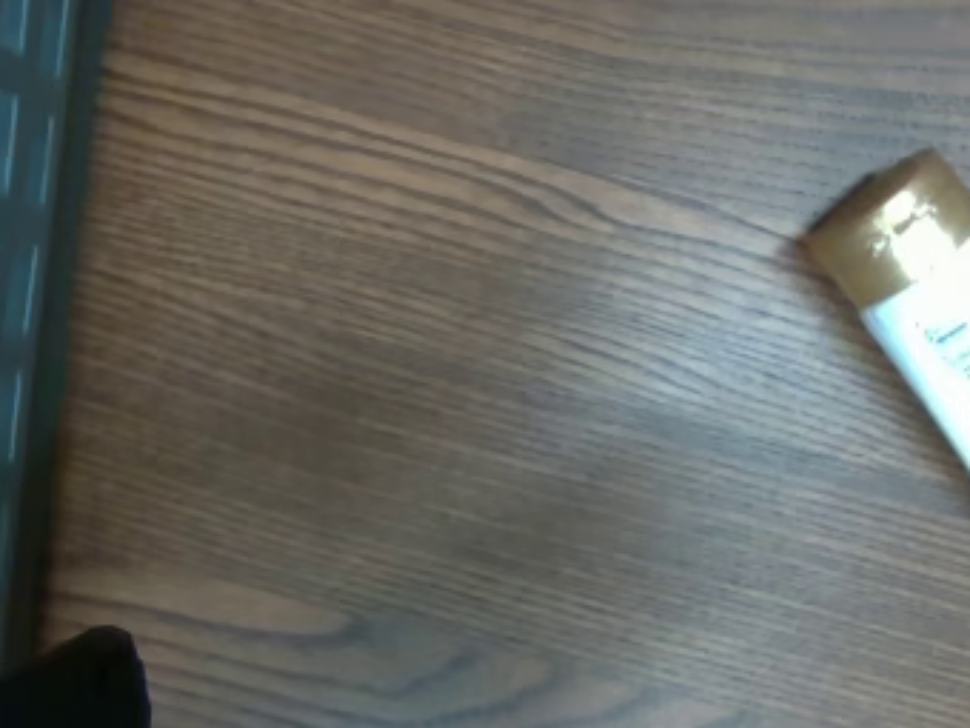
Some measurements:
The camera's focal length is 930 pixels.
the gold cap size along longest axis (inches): 1.9
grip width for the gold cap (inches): 1.4
